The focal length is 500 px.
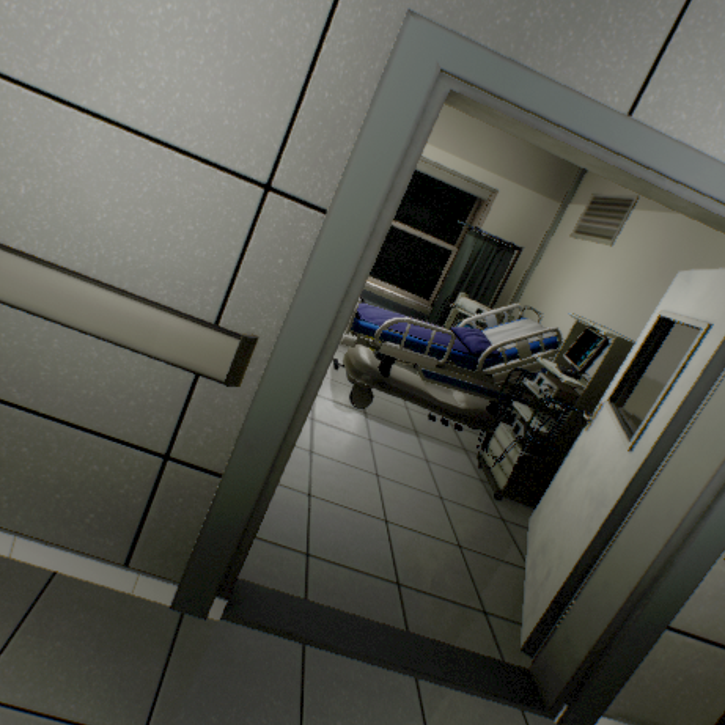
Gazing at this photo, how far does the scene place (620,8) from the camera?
4.62 ft

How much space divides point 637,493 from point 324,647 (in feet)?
4.85

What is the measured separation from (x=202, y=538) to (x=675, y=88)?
6.99 ft

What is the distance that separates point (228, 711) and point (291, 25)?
7.06 ft

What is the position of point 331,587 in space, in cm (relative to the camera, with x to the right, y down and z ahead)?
(-16, 105, 244)

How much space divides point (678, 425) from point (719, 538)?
0.44m

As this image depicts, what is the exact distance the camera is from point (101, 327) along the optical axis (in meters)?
1.54

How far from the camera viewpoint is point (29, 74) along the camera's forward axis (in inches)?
52.3

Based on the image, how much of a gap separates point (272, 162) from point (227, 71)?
0.28 metres

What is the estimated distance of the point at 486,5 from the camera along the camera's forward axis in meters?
1.37

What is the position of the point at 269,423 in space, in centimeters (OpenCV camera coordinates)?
(-32, 21, 172)

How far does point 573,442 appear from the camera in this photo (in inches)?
152

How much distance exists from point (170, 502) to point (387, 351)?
264 cm

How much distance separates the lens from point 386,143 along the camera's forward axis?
56.9 inches

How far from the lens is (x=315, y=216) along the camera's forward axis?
5.03 feet

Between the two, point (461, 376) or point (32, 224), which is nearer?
point (32, 224)

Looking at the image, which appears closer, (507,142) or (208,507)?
(208,507)

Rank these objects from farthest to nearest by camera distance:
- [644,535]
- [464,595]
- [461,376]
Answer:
[461,376], [464,595], [644,535]

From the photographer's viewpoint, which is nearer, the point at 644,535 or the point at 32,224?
the point at 32,224

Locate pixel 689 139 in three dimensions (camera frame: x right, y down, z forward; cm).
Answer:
(98, -68, 155)

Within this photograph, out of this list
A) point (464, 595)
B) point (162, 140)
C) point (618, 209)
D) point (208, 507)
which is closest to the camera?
point (162, 140)

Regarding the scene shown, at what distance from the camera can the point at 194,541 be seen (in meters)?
1.90

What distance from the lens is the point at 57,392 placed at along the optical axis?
166 cm
